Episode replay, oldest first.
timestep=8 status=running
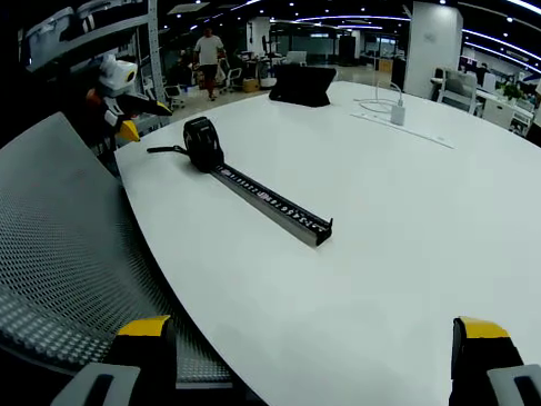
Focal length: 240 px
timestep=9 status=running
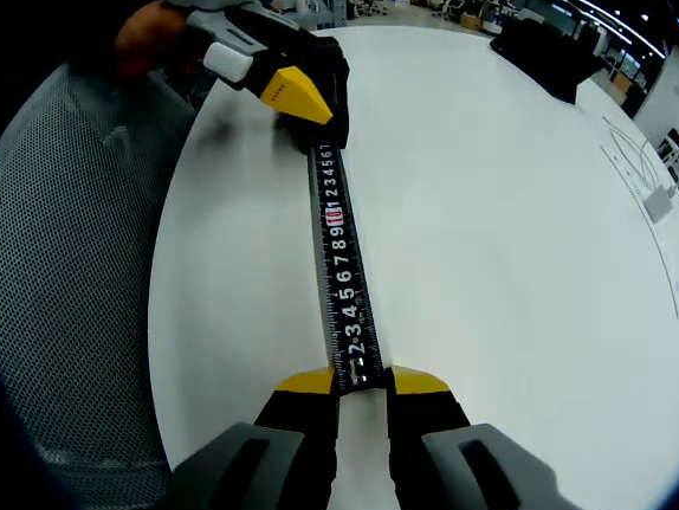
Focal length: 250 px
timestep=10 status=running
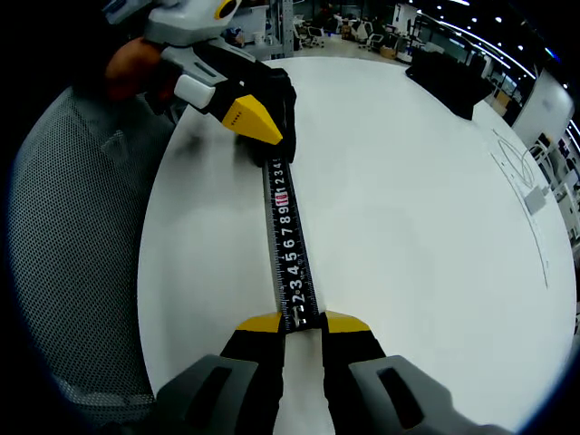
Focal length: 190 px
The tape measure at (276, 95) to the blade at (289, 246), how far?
12.4 centimetres.

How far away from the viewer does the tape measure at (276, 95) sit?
13.6 centimetres.

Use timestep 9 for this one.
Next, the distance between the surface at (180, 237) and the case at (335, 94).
16.0 centimetres.

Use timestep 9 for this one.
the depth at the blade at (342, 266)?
13.7 centimetres.

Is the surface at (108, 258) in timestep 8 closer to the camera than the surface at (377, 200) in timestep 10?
No.

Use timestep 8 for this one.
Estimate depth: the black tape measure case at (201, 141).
36.7 centimetres.

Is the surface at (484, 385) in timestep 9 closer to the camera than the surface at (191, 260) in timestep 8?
Yes.

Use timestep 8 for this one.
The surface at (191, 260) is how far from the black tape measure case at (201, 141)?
20.4 centimetres.

